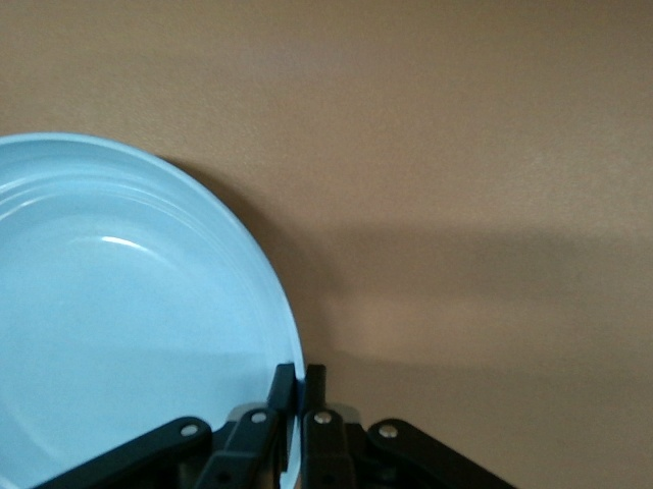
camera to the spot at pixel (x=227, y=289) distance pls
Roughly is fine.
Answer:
From the look of it, the spot at pixel (x=227, y=289) is 163 millimeters from the camera.
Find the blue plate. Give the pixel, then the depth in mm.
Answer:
(x=123, y=335), 169 millimeters
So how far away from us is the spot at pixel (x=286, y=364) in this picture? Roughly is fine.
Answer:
In this image, the depth of the spot at pixel (x=286, y=364) is roughly 159 millimeters.
